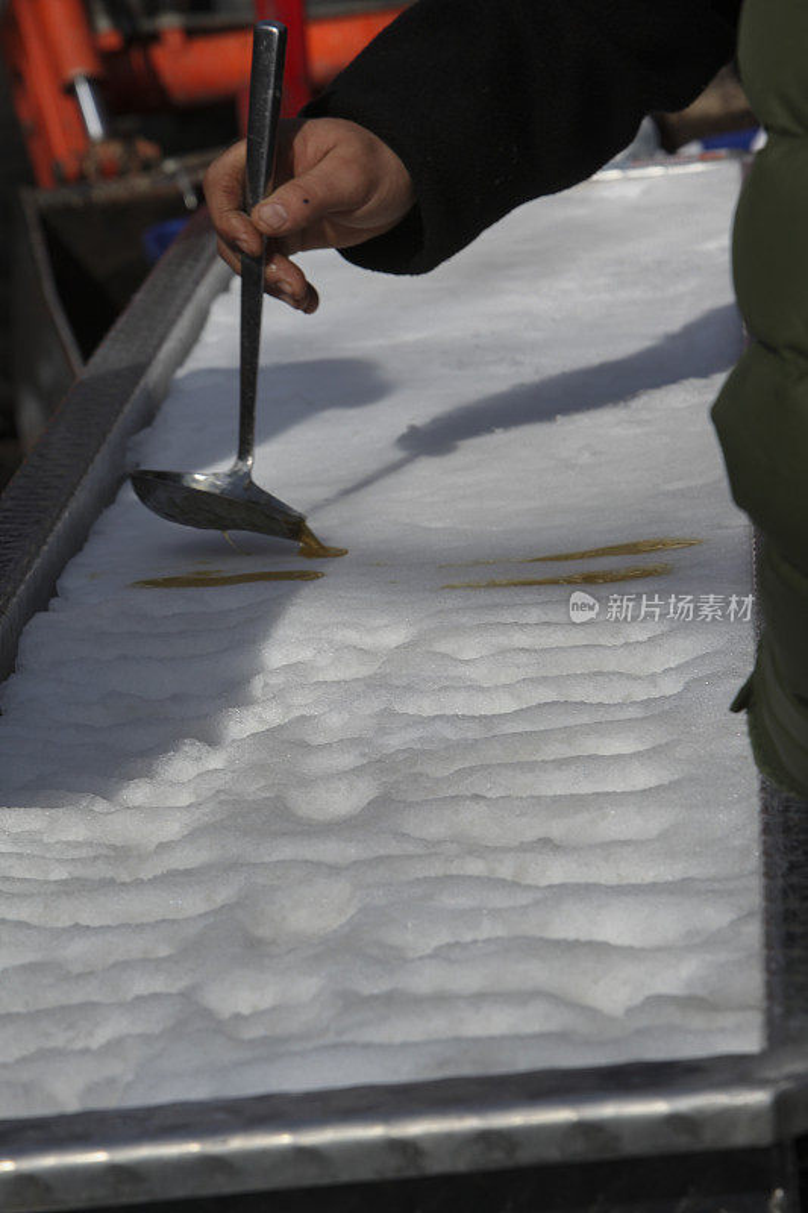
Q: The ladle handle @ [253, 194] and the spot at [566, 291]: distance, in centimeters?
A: about 62.9 centimeters
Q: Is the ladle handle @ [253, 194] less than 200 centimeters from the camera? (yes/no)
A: yes
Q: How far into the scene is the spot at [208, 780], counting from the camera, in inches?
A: about 46.0 inches
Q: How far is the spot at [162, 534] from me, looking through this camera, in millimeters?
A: about 1474 millimeters
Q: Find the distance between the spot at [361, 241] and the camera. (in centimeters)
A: about 137.9 centimeters
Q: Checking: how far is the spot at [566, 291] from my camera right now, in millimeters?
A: about 1921 millimeters
